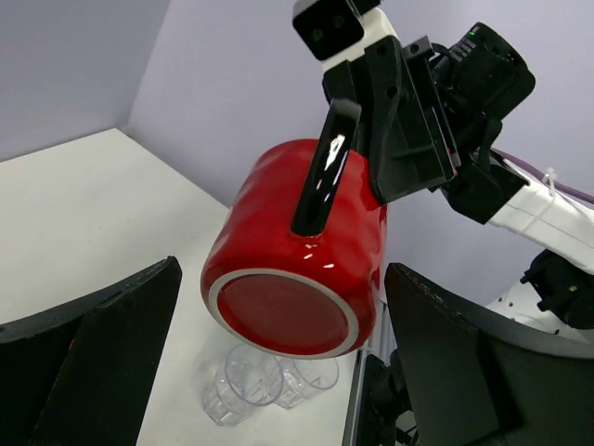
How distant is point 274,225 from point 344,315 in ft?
0.162

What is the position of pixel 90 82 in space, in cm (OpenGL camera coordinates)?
(-36.7, 25.6, -64.4)

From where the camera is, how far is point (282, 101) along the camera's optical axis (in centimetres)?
73.5

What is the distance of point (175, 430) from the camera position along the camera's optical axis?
1.449 ft

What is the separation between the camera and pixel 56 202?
577 mm

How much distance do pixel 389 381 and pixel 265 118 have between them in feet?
1.821

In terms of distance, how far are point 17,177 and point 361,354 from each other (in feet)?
2.225

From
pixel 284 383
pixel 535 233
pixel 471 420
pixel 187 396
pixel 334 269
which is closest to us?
pixel 471 420

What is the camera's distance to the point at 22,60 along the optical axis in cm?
49.6

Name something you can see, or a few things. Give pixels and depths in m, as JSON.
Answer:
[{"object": "tumblers", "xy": [242, 381], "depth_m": 0.529}]

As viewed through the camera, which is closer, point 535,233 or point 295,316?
point 295,316

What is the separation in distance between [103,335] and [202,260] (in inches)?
23.16

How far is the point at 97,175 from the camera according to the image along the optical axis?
0.670m

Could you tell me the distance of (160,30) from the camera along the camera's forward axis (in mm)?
726

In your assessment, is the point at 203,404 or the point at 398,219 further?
the point at 398,219

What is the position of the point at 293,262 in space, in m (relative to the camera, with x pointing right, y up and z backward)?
(-0.001, -0.014, -0.141)

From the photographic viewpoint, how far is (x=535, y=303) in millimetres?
472

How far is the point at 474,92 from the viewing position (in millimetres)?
293
